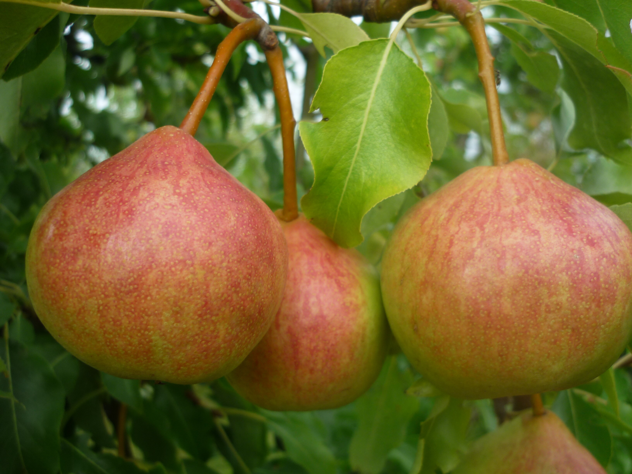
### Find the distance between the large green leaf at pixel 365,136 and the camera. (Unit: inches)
Around 9.3 inches.

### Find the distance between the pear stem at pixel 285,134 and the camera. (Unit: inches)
Around 10.3 inches.

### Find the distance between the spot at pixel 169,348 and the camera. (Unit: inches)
Around 8.3 inches.

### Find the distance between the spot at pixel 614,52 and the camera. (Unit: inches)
Around 9.5 inches.

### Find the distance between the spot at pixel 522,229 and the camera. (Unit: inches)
Around 8.7 inches.

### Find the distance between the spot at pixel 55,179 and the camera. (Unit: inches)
Around 14.1 inches.

